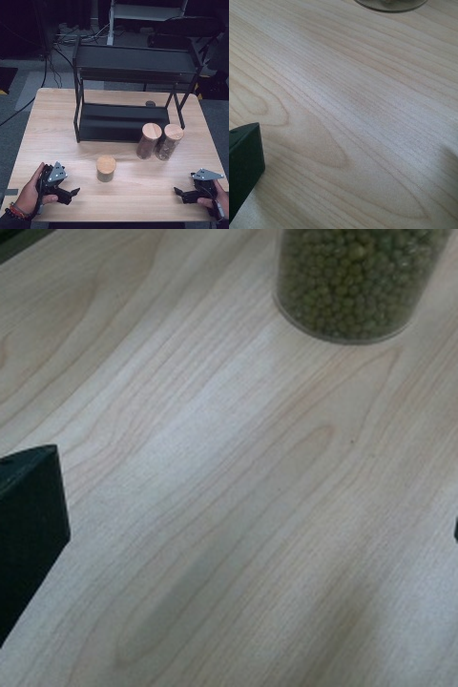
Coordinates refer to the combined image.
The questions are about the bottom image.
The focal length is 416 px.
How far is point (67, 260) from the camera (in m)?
0.143
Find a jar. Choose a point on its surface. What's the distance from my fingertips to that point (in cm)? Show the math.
Where the fingertips would meet: at (264, 465), depth ≈ 11.2 cm
Jar: at (359, 281), depth ≈ 10.6 cm
Ahead = object depth - fingertip depth = 10.6 - 11.2 = -0.6 cm
Right of the fingertips ≈ 2.4 cm
Down from the fingertips ≈ -4.7 cm
Distance = √(ahead² + right² + down²) = √((-0.6)² + 2.4² + (-4.7)²) = 5.3 cm
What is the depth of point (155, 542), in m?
0.097
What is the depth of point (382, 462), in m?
0.107
